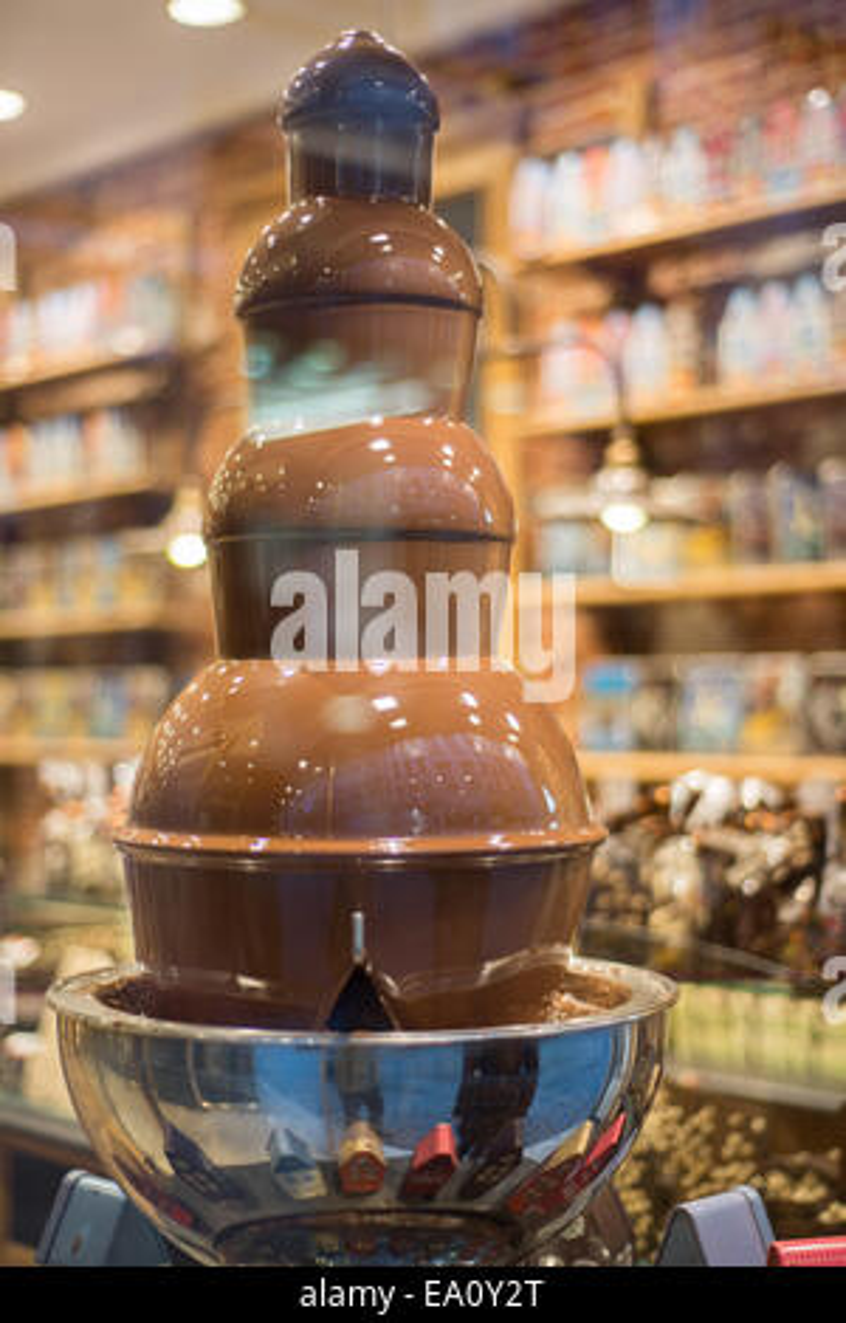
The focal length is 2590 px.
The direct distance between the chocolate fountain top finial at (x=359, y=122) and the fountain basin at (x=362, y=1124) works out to 73cm.
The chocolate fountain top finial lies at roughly 189cm from the camera.
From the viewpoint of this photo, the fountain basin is 165cm away.
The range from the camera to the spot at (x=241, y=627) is 185cm.
